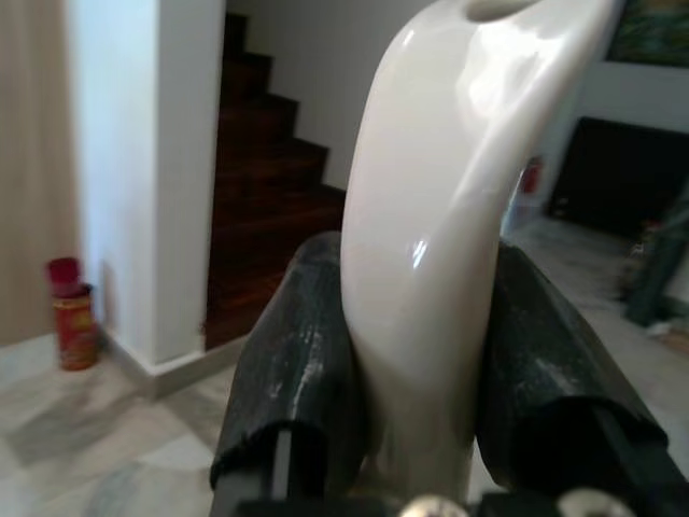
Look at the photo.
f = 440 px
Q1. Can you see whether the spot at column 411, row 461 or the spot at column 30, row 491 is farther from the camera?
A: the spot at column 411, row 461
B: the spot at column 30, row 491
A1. B

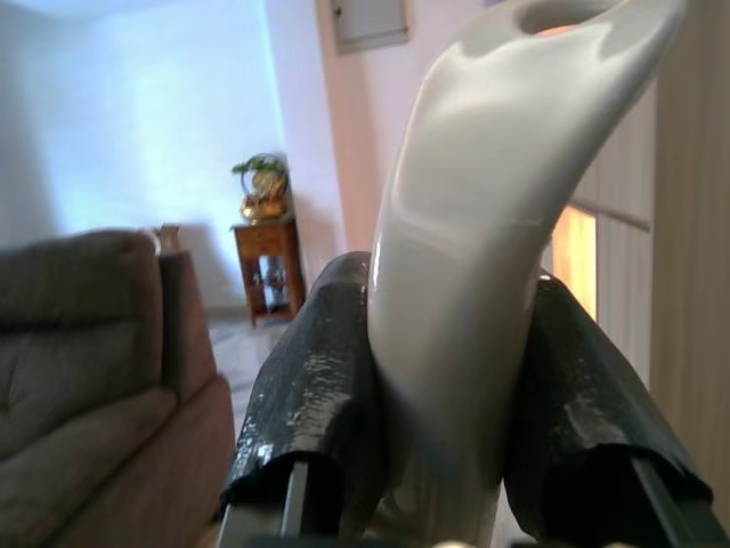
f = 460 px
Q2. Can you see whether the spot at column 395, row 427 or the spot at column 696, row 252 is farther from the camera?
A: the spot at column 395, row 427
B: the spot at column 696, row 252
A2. B

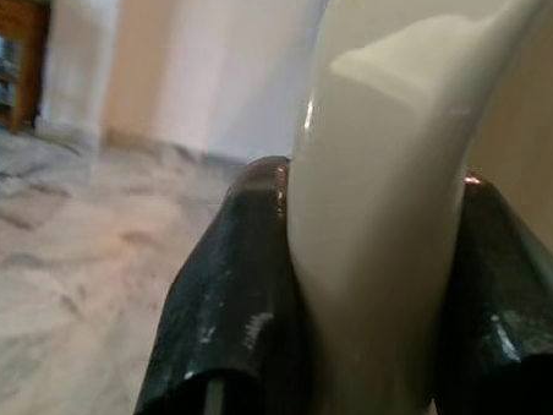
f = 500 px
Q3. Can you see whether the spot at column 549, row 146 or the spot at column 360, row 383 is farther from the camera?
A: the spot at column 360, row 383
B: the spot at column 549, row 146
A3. B

